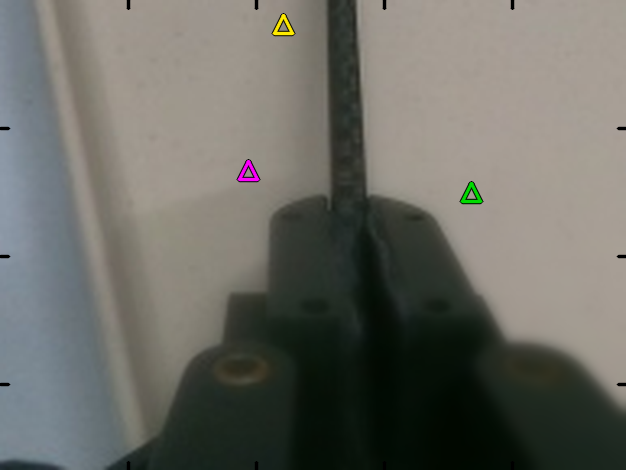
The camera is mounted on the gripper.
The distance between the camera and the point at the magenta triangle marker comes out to 12 cm.
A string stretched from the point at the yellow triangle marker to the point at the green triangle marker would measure 5 cm.
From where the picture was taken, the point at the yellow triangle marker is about 13 cm away.
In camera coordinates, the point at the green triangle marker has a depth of 13 cm.
